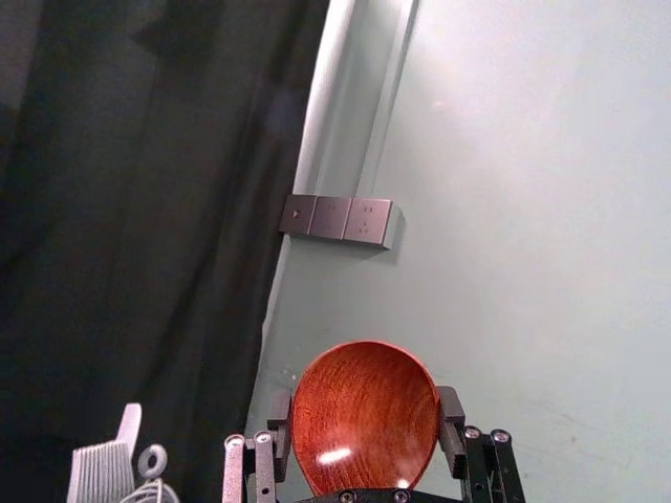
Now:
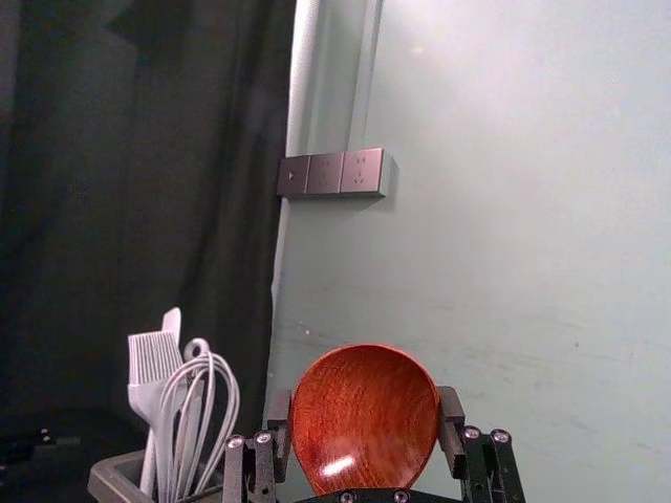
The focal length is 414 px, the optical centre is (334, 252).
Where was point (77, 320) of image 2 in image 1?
[56, 344]
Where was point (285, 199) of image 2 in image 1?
[287, 236]
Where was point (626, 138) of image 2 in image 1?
[645, 227]
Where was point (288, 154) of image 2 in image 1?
[295, 191]
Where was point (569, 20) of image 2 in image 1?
[596, 96]
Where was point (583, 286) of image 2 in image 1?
[585, 377]
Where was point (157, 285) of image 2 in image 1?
[145, 314]
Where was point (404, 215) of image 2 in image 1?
[406, 271]
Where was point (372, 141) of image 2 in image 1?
[381, 192]
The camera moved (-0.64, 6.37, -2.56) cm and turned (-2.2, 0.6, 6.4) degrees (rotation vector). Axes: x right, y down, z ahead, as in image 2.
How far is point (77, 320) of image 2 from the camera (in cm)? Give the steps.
In image 1: (56, 344)
Lens distortion: small
Without the rotation = (56, 344) rotated by (2.2, -0.6, -6.4) degrees = (63, 359)
Parallax in y = 359 - 320 = 39 px
Pixels from centre = 359 - 252 = 107 px
Depth = (focal length × move down - pixels from centre × move ahead) / parallax = (414 × 6.37 - 107 × (-2.56)) / 39 = (2637.18 - (-273.92)) / 39 = 2911.1 / 39 = 74.6 cm
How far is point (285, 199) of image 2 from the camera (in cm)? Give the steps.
In image 1: (287, 236)
Lens distortion: small
Without the rotation = (287, 236) rotated by (2.2, -0.6, -6.4) degrees = (280, 226)
Parallax in y = 226 - 199 = 27 px
Pixels from centre = 226 - 252 = -26 px
Depth = (focal length × move down - pixels from centre × move ahead) / parallax = (414 × 6.37 - (-26) × (-2.56)) / 27 = (2637.18 - 66.56) / 27 = 2570.62 / 27 = 95.2 cm
